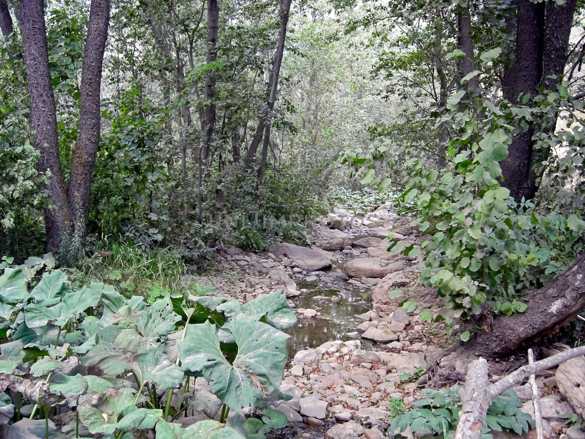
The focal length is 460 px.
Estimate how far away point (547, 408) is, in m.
2.660
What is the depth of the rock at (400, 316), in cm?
510.2
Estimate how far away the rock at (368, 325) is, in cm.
521.9
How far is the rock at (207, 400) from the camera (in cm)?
267.4
